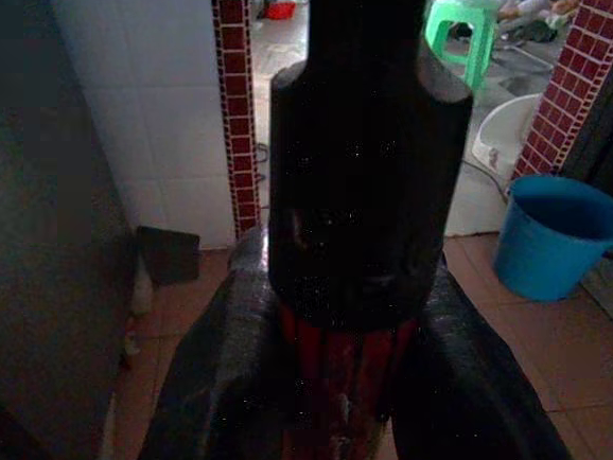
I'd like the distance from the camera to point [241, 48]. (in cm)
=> 91.2 cm
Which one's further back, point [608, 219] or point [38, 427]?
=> point [608, 219]
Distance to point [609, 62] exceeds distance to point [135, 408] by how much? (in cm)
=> 18.6 cm
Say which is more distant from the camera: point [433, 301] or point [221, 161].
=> point [221, 161]
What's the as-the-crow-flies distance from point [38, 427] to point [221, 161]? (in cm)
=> 67.8 cm
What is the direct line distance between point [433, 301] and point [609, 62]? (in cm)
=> 131.7 cm
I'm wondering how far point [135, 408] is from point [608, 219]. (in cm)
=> 118.7 cm
